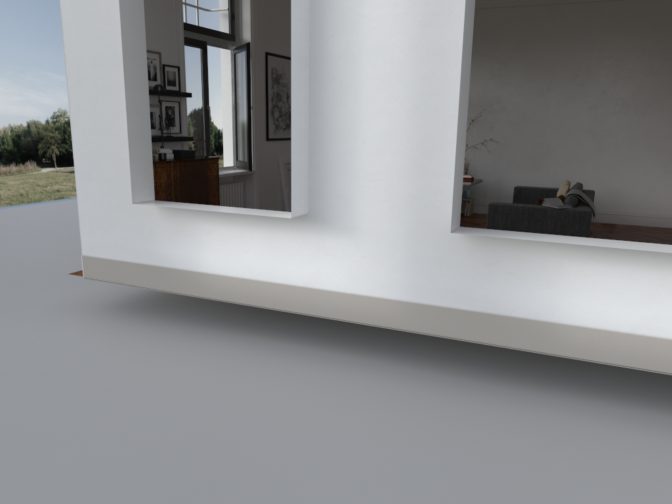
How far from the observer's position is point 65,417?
4053 mm

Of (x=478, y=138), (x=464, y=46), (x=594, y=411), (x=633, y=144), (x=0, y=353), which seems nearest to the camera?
(x=464, y=46)

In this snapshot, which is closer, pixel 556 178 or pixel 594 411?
pixel 594 411

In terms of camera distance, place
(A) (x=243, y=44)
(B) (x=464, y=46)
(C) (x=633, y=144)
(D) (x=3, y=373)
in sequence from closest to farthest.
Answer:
(B) (x=464, y=46) → (D) (x=3, y=373) → (A) (x=243, y=44) → (C) (x=633, y=144)

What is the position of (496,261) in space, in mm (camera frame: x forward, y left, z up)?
(4319, -1191, 24)

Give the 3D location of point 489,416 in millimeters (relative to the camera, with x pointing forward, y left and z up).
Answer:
(4163, -1101, -1085)

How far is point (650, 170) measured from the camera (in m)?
9.80

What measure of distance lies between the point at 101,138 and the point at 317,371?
3.09m

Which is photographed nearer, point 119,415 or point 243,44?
point 119,415

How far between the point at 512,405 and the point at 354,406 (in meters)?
1.19

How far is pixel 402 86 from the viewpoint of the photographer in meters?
4.34

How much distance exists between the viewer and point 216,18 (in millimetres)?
8127

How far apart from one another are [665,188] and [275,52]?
6.82 metres

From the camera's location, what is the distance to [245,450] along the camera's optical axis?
368cm

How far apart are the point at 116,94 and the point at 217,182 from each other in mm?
1800

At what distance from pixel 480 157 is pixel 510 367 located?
6.66 metres

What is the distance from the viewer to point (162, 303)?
6.61m

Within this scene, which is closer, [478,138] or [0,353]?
[0,353]

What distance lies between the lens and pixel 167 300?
673 centimetres

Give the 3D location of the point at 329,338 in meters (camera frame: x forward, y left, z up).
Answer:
(5.63, 0.07, -0.71)

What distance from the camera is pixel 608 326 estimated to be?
4.09 metres

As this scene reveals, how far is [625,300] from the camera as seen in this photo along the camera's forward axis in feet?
13.2

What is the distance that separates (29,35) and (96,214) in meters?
4.83
